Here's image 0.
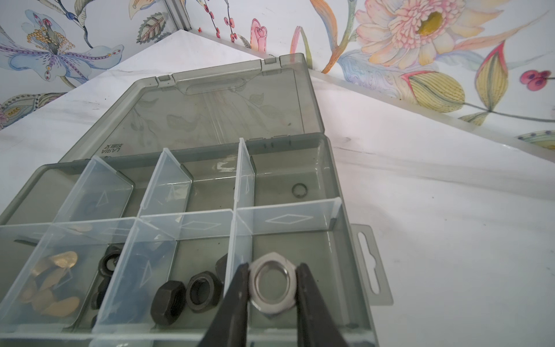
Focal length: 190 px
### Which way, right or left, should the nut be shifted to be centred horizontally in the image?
Right.

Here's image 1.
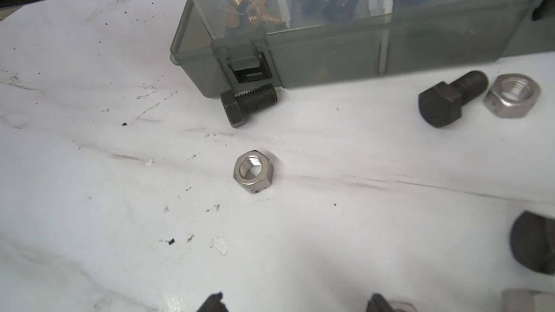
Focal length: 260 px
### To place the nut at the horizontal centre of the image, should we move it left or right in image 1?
Left.

